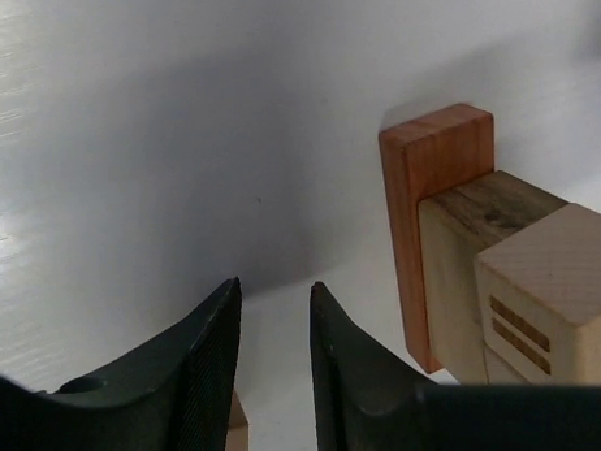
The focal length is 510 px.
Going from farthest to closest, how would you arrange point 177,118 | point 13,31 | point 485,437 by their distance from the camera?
point 177,118, point 13,31, point 485,437

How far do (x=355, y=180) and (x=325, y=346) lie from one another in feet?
0.221

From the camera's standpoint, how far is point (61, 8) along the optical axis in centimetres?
10.5

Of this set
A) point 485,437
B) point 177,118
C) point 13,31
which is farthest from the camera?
point 177,118

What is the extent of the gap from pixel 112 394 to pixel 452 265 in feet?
0.314

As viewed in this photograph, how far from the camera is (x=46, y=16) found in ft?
0.342

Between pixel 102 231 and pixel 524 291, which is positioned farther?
pixel 102 231

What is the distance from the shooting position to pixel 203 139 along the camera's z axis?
0.128m

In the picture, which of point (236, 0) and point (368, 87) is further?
point (368, 87)

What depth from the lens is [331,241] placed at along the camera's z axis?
0.156 metres

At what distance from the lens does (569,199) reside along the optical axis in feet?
0.615

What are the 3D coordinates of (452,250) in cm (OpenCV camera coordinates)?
(3.9, 0.6, 13.3)

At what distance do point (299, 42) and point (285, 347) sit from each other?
96 mm

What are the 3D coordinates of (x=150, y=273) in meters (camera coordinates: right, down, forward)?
(-0.041, 0.013, 0.138)

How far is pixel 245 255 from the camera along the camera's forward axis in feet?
0.482

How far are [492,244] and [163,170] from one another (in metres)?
0.082

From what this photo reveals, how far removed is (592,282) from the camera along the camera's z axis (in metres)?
0.099

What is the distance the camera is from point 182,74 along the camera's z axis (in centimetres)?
11.9

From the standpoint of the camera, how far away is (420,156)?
0.451 ft

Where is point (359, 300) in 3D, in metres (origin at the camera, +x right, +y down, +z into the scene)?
(0.020, 0.025, 0.171)

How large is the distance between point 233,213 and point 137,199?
0.085 ft

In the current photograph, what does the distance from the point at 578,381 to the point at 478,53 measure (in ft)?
0.304

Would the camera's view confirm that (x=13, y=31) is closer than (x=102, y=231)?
Yes
